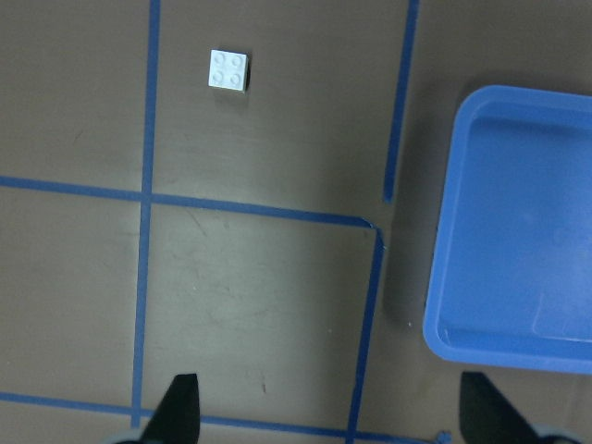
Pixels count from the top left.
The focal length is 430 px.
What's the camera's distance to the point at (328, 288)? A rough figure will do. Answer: I'd estimate 45 centimetres.
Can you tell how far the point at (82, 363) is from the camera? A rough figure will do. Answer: 47 centimetres, roughly.
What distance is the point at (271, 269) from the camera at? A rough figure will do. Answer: I'd say 45 centimetres.
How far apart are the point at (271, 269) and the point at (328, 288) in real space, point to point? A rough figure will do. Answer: It comes to 6 centimetres.
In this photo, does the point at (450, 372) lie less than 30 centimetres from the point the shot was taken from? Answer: no
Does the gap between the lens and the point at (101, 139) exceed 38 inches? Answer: no
